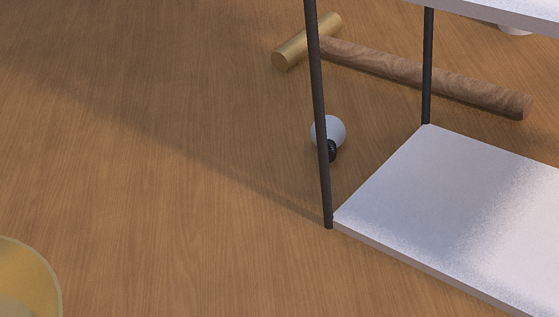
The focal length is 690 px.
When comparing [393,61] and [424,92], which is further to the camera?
[393,61]

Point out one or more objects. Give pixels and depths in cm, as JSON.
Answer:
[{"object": "hammer", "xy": [401, 69], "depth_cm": 75.3}]

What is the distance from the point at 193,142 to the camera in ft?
2.38

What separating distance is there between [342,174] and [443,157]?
0.316 ft

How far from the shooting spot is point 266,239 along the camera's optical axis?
604 millimetres

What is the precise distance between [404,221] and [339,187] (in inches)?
3.16

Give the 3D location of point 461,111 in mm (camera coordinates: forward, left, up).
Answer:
(716, -188, 48)

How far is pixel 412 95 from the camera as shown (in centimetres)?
74.8

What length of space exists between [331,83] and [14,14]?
0.52 metres

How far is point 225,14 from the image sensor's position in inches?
37.09

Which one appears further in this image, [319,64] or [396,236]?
[396,236]

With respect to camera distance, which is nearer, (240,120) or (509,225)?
(509,225)

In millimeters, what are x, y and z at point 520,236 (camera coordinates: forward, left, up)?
(563, -197, -63)

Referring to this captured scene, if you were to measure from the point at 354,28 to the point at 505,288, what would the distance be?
445mm

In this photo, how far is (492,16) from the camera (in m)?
0.39

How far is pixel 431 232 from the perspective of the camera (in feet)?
1.89

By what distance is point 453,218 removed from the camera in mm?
586

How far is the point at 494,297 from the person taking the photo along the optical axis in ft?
1.70
